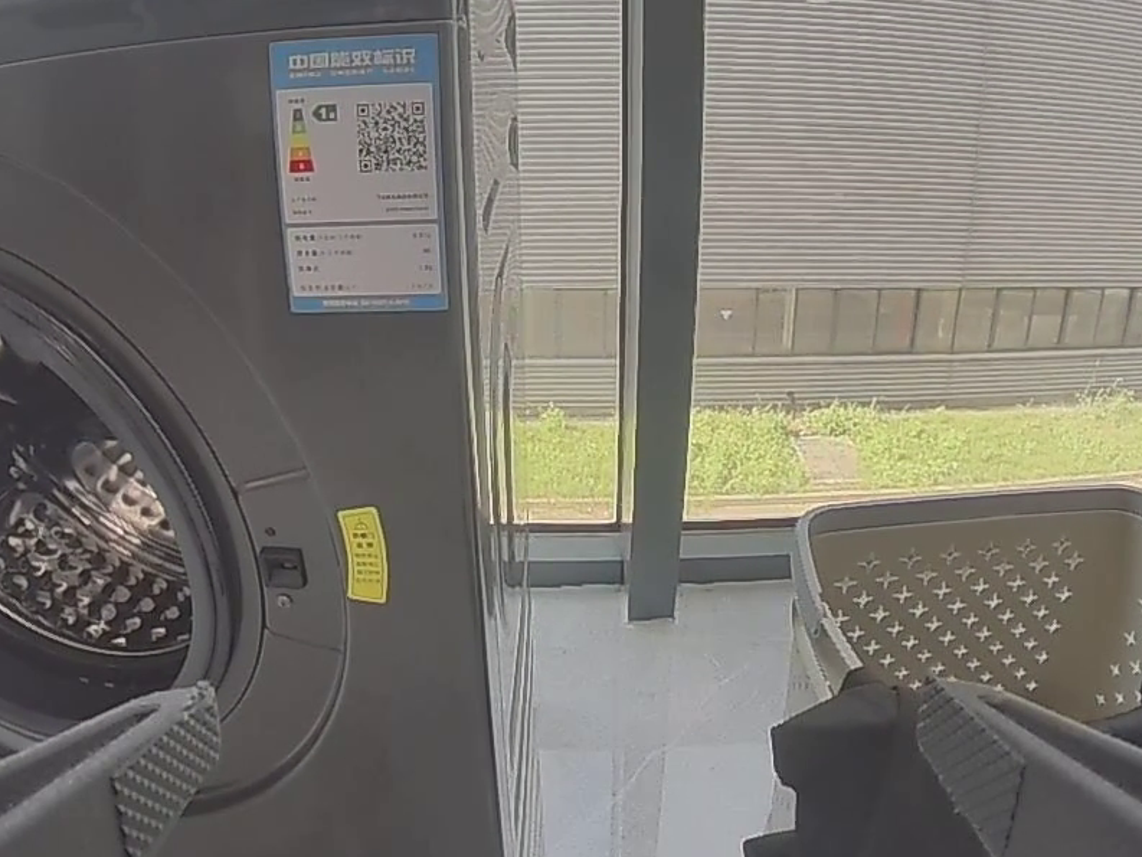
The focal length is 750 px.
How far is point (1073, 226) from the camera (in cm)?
95.7
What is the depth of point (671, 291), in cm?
83.4
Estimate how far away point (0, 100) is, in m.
0.274
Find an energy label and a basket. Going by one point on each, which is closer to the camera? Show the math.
Energy label: at (356, 101), depth ~ 27.8 cm
Basket: at (1057, 599), depth ~ 62.4 cm
Depths: 27.8 < 62.4
Answer: energy label
